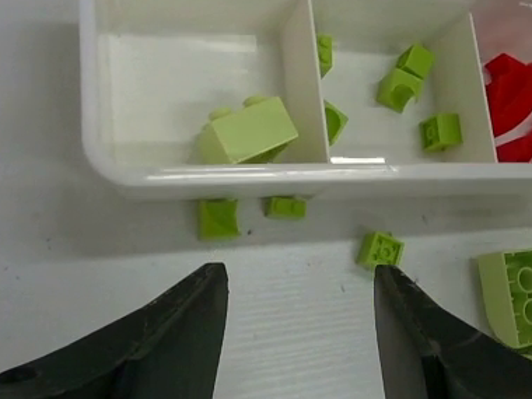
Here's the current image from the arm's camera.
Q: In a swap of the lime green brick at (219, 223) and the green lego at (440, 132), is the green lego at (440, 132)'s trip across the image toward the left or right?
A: left
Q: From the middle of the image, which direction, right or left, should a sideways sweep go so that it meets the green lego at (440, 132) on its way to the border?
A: right
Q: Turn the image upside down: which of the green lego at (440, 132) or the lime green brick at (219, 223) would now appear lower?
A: the green lego
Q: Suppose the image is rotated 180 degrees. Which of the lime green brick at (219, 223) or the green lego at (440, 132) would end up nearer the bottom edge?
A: the green lego
